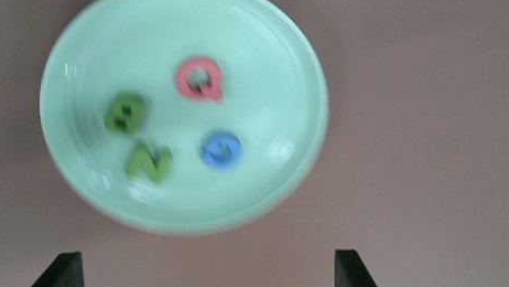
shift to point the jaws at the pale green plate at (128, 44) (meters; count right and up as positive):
[-0.063, +0.084]
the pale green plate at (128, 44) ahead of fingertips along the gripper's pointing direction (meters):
0.142
